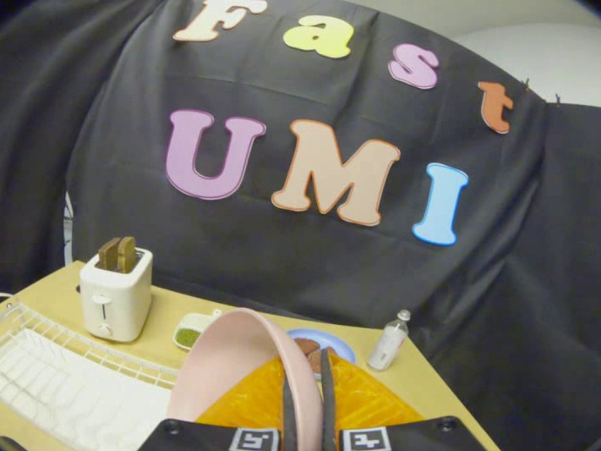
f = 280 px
The spot at pixel <90, 284> — depth? Roughly is fine. Use a full sentence.
Answer: The picture puts the spot at pixel <90, 284> at a depth of 42 cm.
Along the viewing direction, how far away is the spot at pixel <135, 305>? Roughly is fine. Use a full sentence.
Answer: Looking through the camera, the spot at pixel <135, 305> is about 49 cm away.
The table at <171, 304> is how far from the spot at pixel <419, 322>? Roughly is fine. Use a full sentence.
Answer: In the real scene, the spot at pixel <419, 322> and the table at <171, 304> are separated by 84 cm, point to point.
Locate the small white dish and estimate the distance from the camera (cm).
Answer: <190, 330>, 58 cm
Find a white toaster. Give the pixel, then the depth in cm.
Answer: <116, 297>, 44 cm
